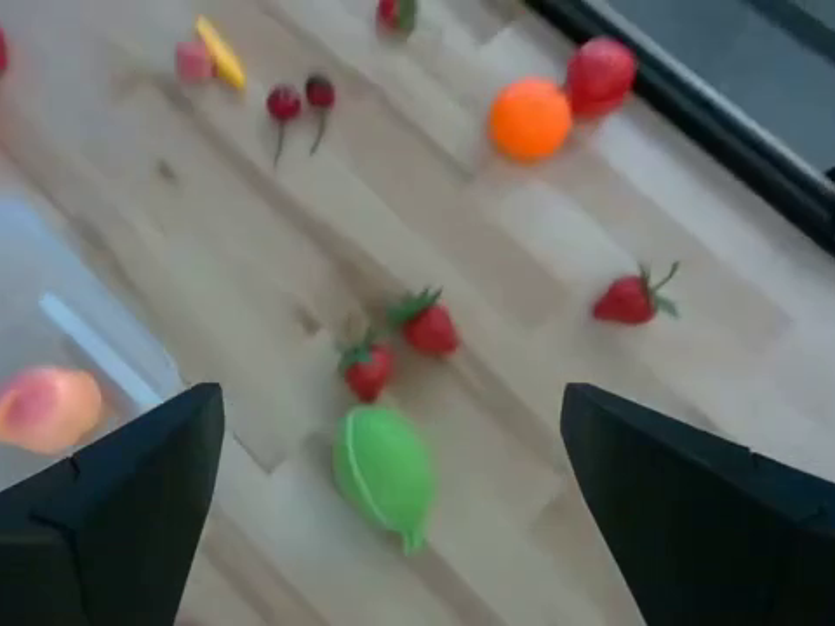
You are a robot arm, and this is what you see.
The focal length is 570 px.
To avoid the orange at (529, 110), the gripper should sidestep left.
The side of the image the red fruit at (630, 303) must move toward to reach the peach-coloured fruit at (47, 407) is the left.
The vertical direction in the picture that takes the red fruit at (630, 303) to the peach-coloured fruit at (47, 407) is down.
